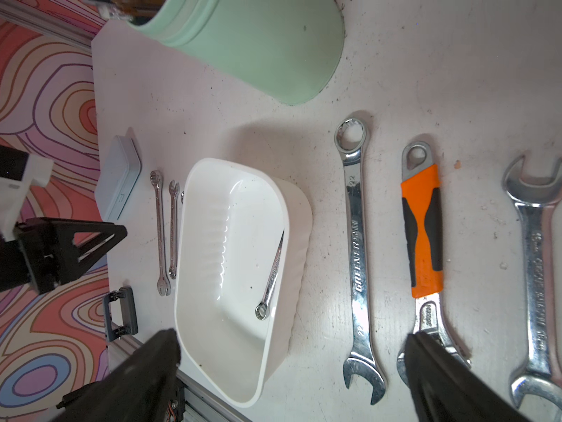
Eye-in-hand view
how about the open-ended wrench at (538, 378), up or down from the tool axis in the gripper cam?

Down

Distance from the jaw tips to the open-ended wrench at (538, 378) along the approach axis?

3.9 centimeters

Where does the open-ended wrench at (538, 378) sit laterally compared with the fingertips?

17.1 centimeters to the right

